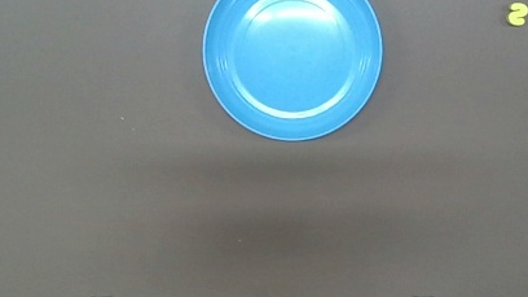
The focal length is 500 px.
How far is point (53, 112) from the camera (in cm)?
58.9
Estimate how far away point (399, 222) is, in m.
0.603
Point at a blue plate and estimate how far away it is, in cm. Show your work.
Location: (294, 35)
Edge pixels: (203, 50), (382, 50)
Size in the image = 382 − 203 = 179 px
Real size ≈ 19.6 cm
Depth = focal length × real size ÷ size in the image = 500 × 19.6 ÷ 179 = 54.7 cm
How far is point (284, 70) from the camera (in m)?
0.570
